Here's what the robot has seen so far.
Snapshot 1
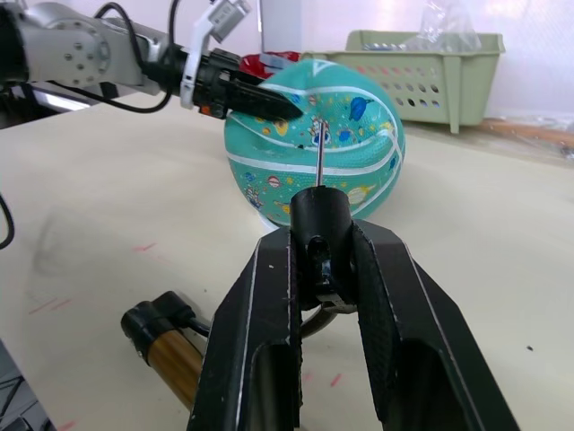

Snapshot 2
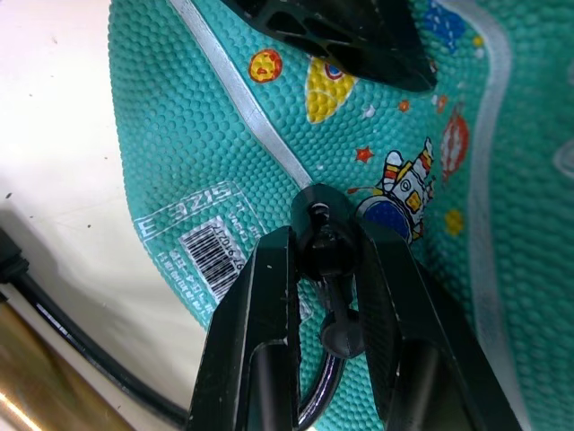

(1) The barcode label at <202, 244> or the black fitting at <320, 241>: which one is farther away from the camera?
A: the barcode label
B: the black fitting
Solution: A: the barcode label
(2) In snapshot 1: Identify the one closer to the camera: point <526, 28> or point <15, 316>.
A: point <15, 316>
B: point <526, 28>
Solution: A: point <15, 316>
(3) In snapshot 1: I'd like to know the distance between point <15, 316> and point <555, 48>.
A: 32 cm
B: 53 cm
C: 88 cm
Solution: C: 88 cm
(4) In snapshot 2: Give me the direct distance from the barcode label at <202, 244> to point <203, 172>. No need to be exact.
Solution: 2 cm
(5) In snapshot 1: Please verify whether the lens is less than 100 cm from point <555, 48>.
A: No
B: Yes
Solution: B: Yes
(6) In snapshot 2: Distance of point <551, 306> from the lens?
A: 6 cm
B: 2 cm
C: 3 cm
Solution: A: 6 cm
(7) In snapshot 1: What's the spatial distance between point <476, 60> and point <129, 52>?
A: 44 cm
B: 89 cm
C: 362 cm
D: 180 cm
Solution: A: 44 cm
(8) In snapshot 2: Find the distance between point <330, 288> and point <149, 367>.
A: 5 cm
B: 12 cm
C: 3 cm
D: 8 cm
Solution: B: 12 cm
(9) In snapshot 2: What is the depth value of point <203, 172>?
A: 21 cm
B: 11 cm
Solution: B: 11 cm
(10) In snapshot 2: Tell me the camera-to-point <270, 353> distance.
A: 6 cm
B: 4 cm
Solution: A: 6 cm
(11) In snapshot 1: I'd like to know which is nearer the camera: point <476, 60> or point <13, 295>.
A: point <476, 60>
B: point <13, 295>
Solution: B: point <13, 295>
